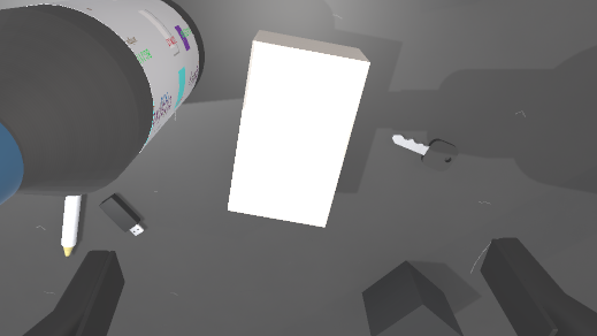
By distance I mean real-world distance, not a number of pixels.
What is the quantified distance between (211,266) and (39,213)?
0.126m

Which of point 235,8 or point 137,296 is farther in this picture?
point 137,296

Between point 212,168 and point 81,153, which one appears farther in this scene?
point 212,168

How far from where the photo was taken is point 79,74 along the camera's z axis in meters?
0.114

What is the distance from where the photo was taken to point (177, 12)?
0.207m

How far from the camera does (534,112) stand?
0.248 meters

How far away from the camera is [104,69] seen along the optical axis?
0.120 m

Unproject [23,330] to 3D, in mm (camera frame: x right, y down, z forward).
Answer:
(-228, 135, 326)

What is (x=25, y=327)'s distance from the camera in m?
0.324

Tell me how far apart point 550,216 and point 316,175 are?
170 mm

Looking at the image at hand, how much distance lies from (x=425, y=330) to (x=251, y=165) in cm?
15.8

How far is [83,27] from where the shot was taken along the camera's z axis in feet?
0.397

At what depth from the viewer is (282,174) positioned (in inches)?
8.57

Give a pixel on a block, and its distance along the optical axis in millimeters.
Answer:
(295, 127), 206 millimeters

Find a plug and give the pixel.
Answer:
(121,214)

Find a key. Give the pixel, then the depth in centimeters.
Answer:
(430, 152), 25.5 centimeters

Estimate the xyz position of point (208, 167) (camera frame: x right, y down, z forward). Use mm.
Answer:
(-59, -1, 261)

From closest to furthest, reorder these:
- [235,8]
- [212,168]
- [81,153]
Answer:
1. [81,153]
2. [235,8]
3. [212,168]

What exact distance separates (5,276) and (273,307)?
0.208m

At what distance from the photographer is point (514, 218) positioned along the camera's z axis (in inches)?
11.02

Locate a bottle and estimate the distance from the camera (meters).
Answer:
(46, 104), 0.106 meters
